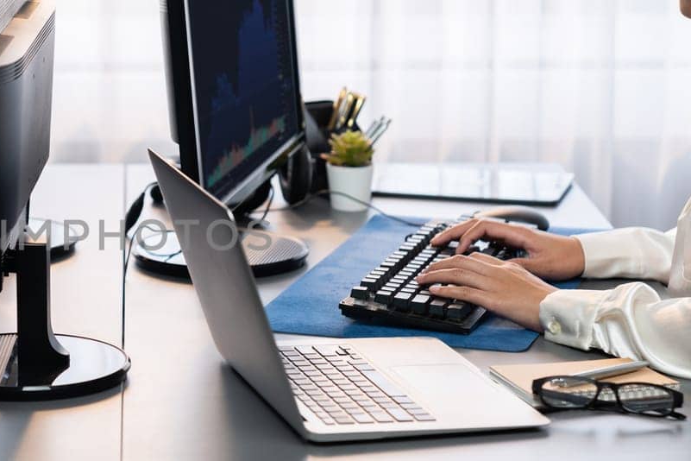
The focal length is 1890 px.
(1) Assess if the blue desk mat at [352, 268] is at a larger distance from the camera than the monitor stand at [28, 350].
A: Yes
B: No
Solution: A
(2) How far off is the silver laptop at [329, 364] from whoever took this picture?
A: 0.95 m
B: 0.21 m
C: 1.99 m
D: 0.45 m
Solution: C
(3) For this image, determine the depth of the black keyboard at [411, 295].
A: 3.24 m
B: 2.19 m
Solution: B
